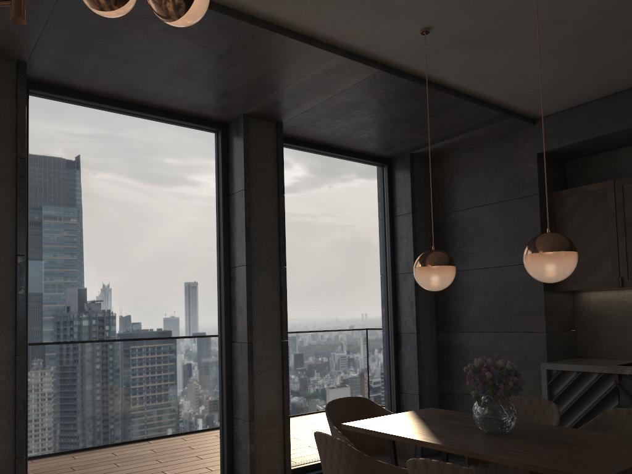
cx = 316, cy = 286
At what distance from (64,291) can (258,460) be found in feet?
6.23

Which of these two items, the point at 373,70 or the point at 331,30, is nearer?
the point at 331,30

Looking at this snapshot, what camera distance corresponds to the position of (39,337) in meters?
3.59

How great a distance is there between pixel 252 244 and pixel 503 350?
8.14ft

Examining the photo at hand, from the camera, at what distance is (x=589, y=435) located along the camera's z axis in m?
2.66

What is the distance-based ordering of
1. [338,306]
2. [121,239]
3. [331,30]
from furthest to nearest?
[338,306]
[121,239]
[331,30]

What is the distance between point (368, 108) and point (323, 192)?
3.47ft

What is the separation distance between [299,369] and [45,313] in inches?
83.6

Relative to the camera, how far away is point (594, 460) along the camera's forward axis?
2222 mm

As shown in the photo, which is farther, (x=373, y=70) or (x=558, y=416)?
(x=373, y=70)

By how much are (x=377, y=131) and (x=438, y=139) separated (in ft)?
2.12

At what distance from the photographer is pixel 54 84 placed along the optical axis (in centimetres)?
369

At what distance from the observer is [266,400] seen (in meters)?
4.31

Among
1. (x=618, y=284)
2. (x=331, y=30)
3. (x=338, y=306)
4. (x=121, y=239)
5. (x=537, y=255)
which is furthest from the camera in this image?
(x=338, y=306)

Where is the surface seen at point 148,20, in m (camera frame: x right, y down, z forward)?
(-0.91, -1.44, 2.95)

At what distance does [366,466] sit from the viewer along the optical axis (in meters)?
2.39

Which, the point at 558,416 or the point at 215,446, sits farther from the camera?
the point at 215,446

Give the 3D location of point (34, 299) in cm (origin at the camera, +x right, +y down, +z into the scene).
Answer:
(-185, 8, 359)

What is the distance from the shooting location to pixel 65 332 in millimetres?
3686

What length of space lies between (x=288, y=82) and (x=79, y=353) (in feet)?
7.73

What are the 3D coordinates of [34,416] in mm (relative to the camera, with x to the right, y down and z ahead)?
(-1831, 840, 3541)

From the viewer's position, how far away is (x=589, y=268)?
450 cm

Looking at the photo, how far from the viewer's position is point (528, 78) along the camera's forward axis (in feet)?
12.8
